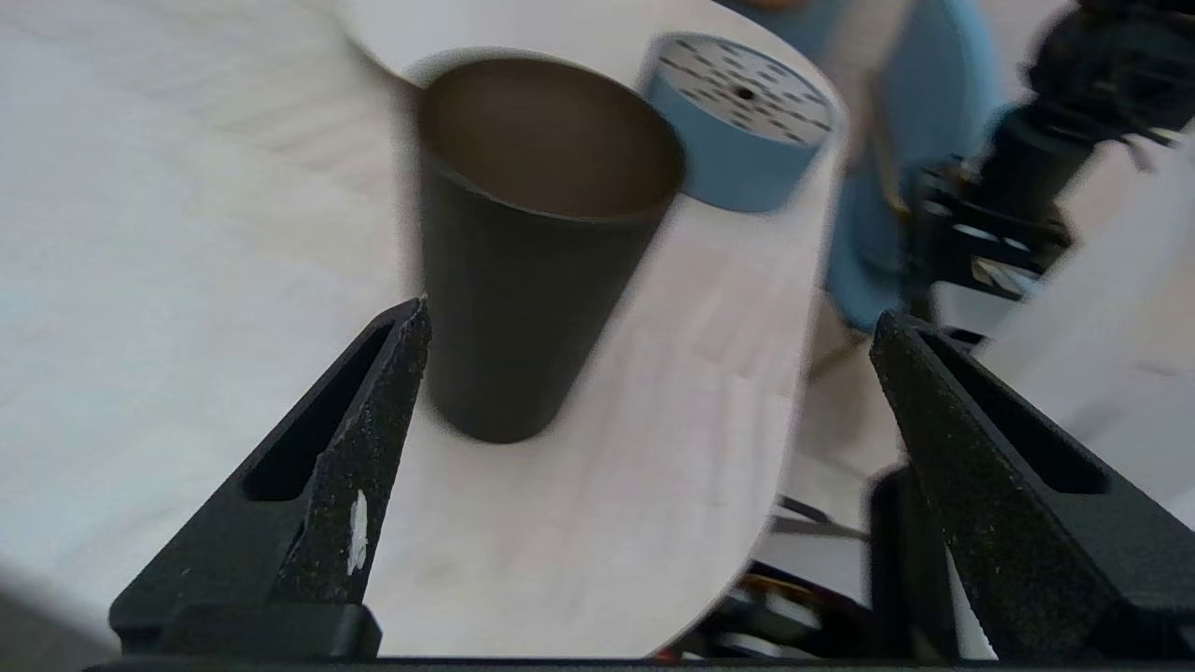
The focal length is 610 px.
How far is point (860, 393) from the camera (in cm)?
137.5
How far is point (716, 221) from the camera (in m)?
0.37
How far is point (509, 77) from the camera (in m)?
0.20
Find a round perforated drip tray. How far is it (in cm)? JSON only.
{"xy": [545, 133], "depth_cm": 20.5}
